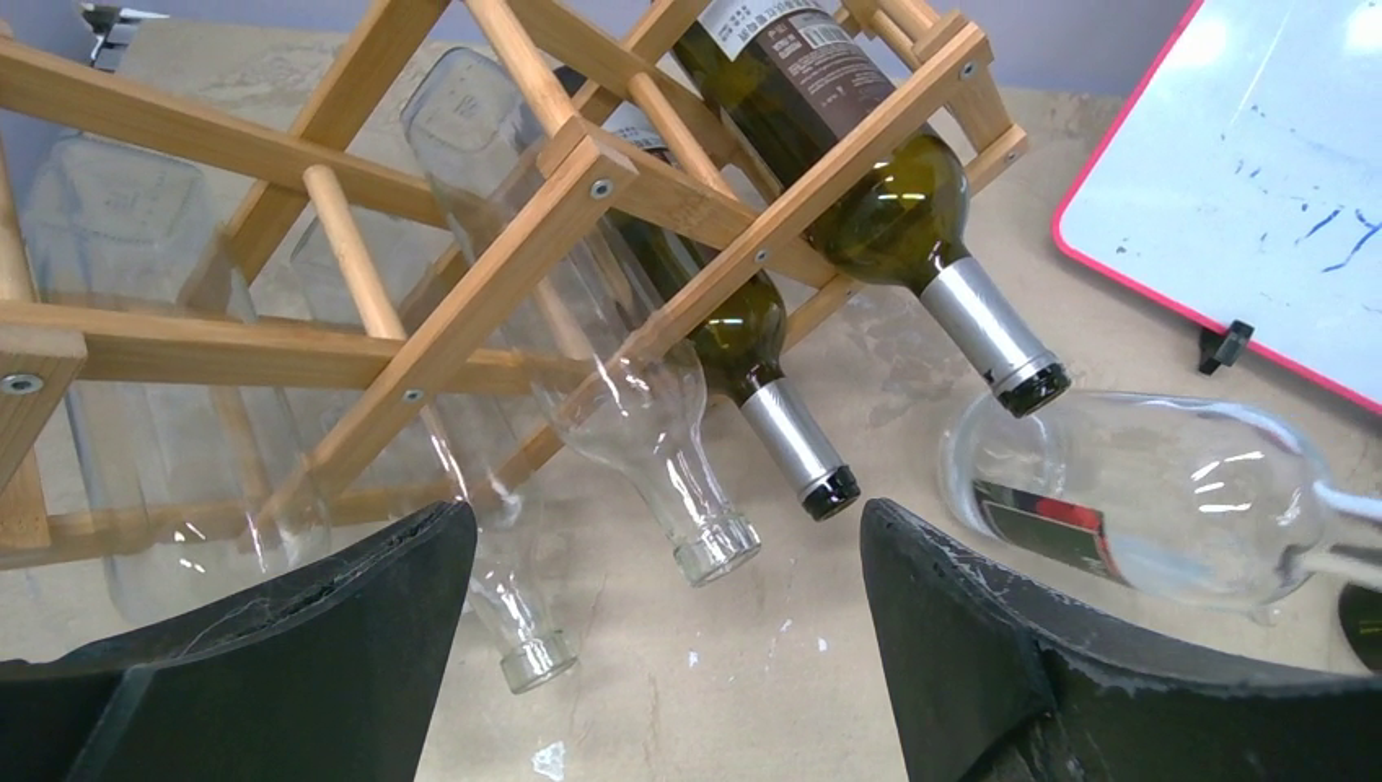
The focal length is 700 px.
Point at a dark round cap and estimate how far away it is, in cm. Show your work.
Pixel: (831, 497)
Edge pixels: (811, 516), (853, 477)
Span in pixels = sqrt((853 - 811)^2 + (516 - 477)^2) = 57 px
Real span ≈ 2.7 cm
Distance = focal length * real span / span in pixels = 700 * 2.7 / 57 = 33.2 cm
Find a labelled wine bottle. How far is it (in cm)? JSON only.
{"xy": [740, 334], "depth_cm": 34.8}
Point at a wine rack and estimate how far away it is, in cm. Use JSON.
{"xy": [69, 342], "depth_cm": 16.5}
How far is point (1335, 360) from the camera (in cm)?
46.6
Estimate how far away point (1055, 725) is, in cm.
7.1
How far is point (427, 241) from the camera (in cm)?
36.2
